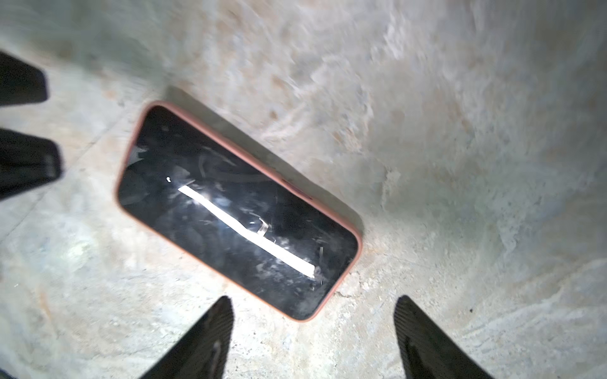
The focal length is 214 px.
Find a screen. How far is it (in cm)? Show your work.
Pixel: (236, 210)
Edges: (128, 145), (340, 282)
Size in pixels = √((340 − 128)² + (282 − 145)²) = 252 px
Real size ≈ 15.1 cm
Distance = focal length × real size / size in pixels = 214 × 15.1 / 252 = 12.8 cm
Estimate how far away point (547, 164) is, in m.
0.118
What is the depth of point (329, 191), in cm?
13.3
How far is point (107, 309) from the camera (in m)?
0.168
